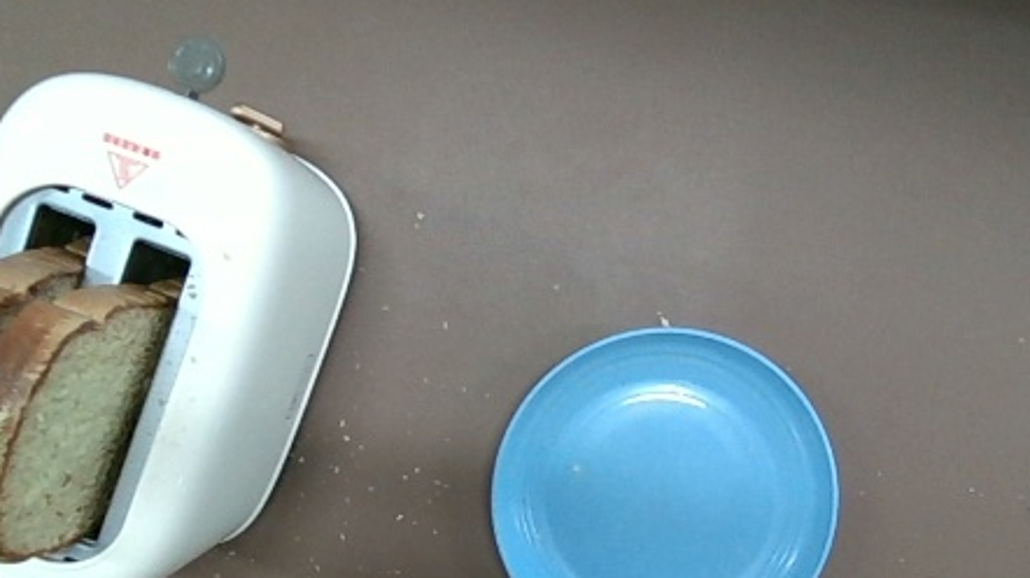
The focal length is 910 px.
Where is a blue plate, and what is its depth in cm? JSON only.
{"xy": [667, 488], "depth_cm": 53.3}
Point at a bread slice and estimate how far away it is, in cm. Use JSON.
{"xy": [61, 388], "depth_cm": 31.9}
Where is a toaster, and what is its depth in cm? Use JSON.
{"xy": [185, 189], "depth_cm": 36.2}
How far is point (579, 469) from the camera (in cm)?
53.0
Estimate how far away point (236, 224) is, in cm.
36.5
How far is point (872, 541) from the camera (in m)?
0.546
